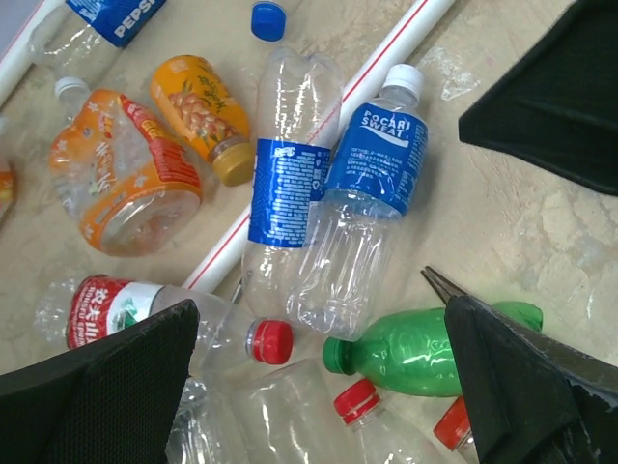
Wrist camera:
Would it be false to say the green bottle at pixel (400, 355) is to the left of the blue cap at pixel (268, 18) from the camera's view?
Yes
If the arm is centered on the green bottle at pixel (400, 355) and needs to be centered on the blue cap at pixel (268, 18), does it move left or right in the camera view?
Left
